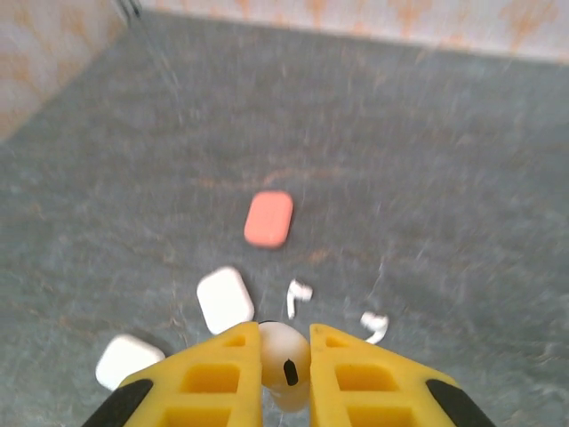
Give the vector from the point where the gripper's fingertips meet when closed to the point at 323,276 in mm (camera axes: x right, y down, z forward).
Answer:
(33, 26, 234)

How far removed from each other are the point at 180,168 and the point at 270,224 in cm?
16.4

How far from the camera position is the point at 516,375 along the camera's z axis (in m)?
0.26

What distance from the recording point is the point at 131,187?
1.430 feet

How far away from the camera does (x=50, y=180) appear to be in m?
0.47

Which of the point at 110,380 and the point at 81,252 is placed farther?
the point at 81,252

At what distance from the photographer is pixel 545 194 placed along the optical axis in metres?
0.33

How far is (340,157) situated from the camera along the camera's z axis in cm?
39.7

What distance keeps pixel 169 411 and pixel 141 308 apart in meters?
0.32

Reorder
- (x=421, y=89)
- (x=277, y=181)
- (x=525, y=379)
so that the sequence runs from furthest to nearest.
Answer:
1. (x=421, y=89)
2. (x=277, y=181)
3. (x=525, y=379)

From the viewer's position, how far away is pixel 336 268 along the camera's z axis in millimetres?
329

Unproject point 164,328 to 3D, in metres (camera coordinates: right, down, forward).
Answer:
(-0.118, 0.112, 0.329)

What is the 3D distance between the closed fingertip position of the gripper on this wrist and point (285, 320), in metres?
0.23

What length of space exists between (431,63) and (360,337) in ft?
1.19

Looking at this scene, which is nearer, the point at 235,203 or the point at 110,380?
the point at 110,380

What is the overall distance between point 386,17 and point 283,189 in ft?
1.03

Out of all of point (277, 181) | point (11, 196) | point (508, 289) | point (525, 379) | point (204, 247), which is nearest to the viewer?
point (525, 379)

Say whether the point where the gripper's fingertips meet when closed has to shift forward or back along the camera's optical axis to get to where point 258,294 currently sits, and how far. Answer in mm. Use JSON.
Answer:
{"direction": "forward", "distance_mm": 236}

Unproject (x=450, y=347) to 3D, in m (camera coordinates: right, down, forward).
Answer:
(0.130, 0.109, 0.276)

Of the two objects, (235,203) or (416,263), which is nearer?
(416,263)

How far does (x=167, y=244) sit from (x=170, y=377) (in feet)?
1.10

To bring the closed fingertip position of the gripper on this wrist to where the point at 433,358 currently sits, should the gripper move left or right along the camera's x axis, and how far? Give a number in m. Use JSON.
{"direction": "right", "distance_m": 0.115}

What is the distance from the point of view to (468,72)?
1.414ft

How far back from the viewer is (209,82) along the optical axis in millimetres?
519

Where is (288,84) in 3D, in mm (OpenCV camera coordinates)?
(1, -174, 482)

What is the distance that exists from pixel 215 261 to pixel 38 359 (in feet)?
0.64

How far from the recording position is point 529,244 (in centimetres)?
30.6
